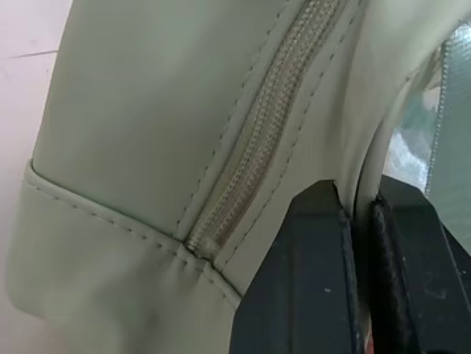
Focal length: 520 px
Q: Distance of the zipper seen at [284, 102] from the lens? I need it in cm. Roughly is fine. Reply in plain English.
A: The z-distance from the camera to the zipper seen at [284, 102] is 11 centimeters.
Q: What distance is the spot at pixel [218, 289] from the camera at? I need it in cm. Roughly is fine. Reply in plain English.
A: The spot at pixel [218, 289] sits 12 centimeters from the camera.
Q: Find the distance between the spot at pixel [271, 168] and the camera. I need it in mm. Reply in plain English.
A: The camera sees the spot at pixel [271, 168] at a depth of 112 millimeters.
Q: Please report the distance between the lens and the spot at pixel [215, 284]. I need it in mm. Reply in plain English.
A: From the lens, the spot at pixel [215, 284] is about 122 millimeters away.
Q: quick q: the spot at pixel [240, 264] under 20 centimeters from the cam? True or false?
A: True
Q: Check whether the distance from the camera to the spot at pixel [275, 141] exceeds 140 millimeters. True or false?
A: False
